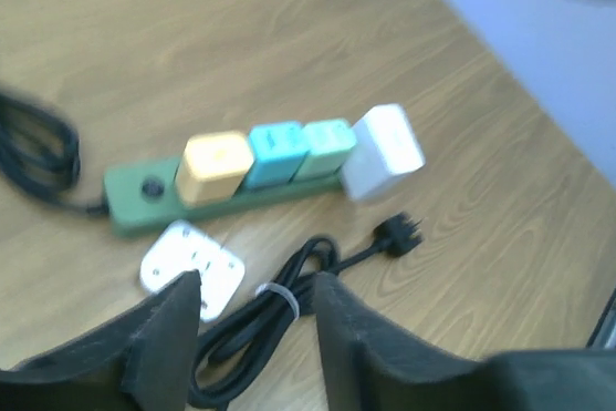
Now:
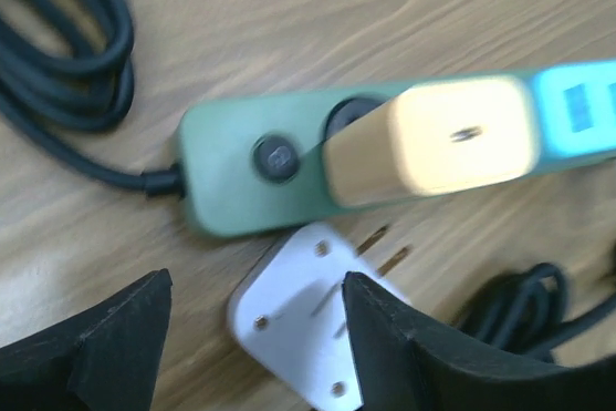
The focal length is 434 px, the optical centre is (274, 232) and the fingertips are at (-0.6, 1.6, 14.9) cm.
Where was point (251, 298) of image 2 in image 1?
[149, 259]
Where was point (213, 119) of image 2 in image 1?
[120, 174]
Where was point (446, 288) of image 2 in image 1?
[269, 259]
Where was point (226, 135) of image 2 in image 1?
[126, 180]
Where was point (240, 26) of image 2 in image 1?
[134, 136]
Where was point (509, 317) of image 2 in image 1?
[298, 262]
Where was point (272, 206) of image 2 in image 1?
[152, 210]
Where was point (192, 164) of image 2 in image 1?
[111, 195]
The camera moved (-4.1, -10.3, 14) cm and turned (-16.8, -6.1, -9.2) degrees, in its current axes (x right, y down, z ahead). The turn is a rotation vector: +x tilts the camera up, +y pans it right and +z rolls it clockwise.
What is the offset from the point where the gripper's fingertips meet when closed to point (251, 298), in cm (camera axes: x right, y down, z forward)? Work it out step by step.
In image 1: (149, 259)
Lens distortion: small
Without the rotation = (149, 259) rotated by (16.8, 6.1, 9.2) degrees = (202, 114)
Disparity in y = 114 - 298 = -184 px
Pixels from centre = 114 - 232 = -118 px
Depth = (focal length * move down - pixels from centre * move ahead) / disparity = (434 * (-10.3) - (-118) * 14) / (-184) = (-4470.2 - (-1652)) / (-184) = -2818.2 / (-184) = 15.3 cm
Right of the camera = (x - centre x) * depth / focal length = (251 - 274) * 15.3 / 434 = -0.8 cm
Down from the camera = (y - centre y) * depth / focal length = (298 - 232) * 15.3 / 434 = 2.3 cm
From the fingertips = (right, down, depth) - fingertips = (-0.8, 2.3, 15.3) - (-0.6, 1.6, 14.9) = (-0.2, 0.7, 0.4) cm
Would closing now pinch that exact spot? yes
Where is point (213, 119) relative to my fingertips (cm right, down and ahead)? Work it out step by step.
In image 1: (120, 174)
Lens distortion: small
Without the rotation = (120, 174) rotated by (16.8, 6.1, 9.2) degrees = (181, 17)
Disparity in y = 17 - 119 = -102 px
Pixels from centre = 17 - 232 = -215 px
Depth = (focal length * move down - pixels from centre * move ahead) / disparity = (434 * (-10.3) - (-215) * 14) / (-102) = (-4470.2 - (-3010)) / (-102) = -1460.2 / (-102) = 14.3 cm
Right of the camera = (x - centre x) * depth / focal length = (213 - 274) * 14.3 / 434 = -2.0 cm
Down from the camera = (y - centre y) * depth / focal length = (119 - 232) * 14.3 / 434 = -3.7 cm
From the fingertips = (right, down, depth) - fingertips = (-2.0, -3.7, 14.3) - (-0.6, 1.6, 14.9) = (-1.4, -5.3, -0.6) cm
Would closing now pinch that exact spot? no
